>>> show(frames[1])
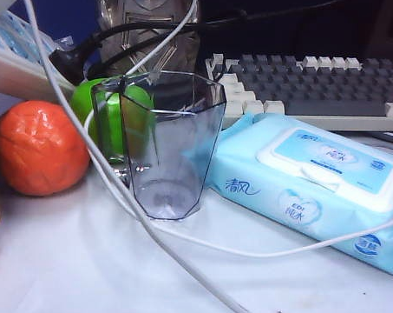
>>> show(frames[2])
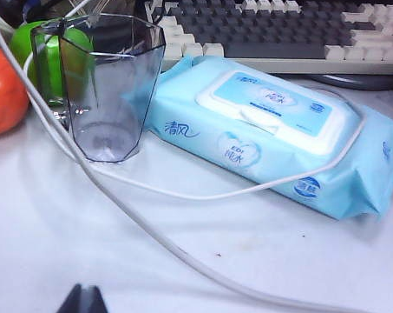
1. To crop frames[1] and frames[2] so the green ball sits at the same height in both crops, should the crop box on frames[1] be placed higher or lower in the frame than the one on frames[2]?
Lower
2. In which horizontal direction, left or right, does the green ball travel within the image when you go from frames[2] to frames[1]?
Right
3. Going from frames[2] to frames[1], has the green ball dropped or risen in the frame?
Dropped
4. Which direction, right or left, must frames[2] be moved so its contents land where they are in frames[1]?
Right
